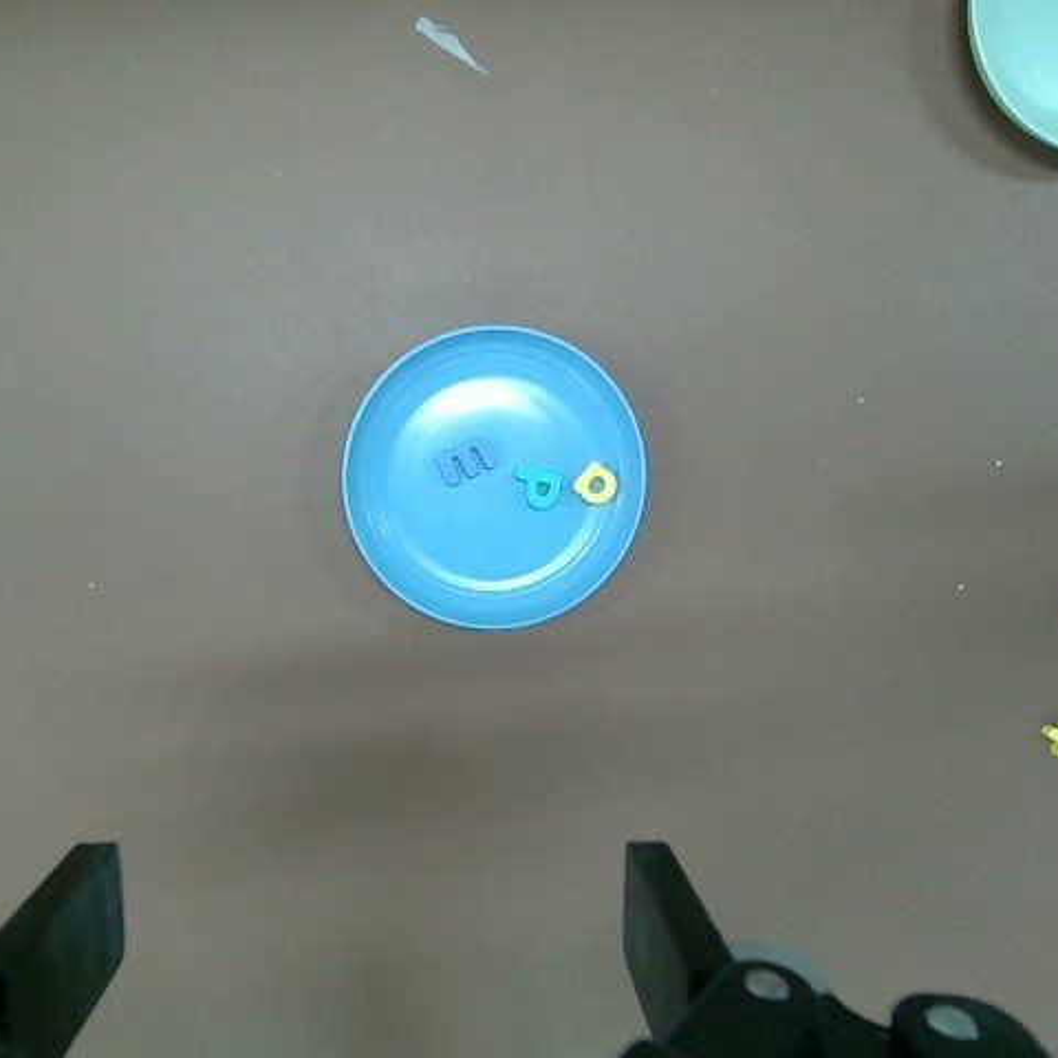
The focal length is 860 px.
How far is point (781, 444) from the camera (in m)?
0.581
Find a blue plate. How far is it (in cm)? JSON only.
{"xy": [494, 472], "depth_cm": 57.3}
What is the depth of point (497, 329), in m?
0.541
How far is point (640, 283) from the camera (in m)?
0.567
